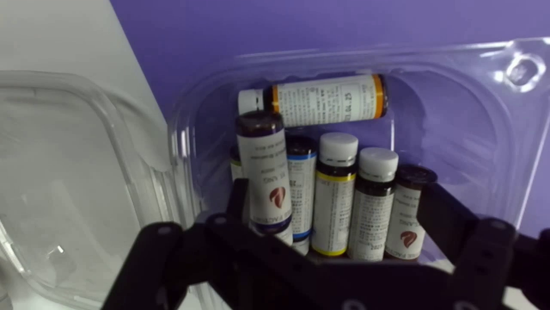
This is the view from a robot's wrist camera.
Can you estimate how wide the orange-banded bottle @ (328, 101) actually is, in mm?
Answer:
roughly 23 millimeters
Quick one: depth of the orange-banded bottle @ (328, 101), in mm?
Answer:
roughly 158 millimeters
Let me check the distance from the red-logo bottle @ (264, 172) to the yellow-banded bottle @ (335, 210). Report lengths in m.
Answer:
roughly 0.058 meters
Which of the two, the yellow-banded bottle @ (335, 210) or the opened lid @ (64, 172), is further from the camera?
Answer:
the opened lid
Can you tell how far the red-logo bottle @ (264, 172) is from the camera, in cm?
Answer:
roughly 15.1 centimeters
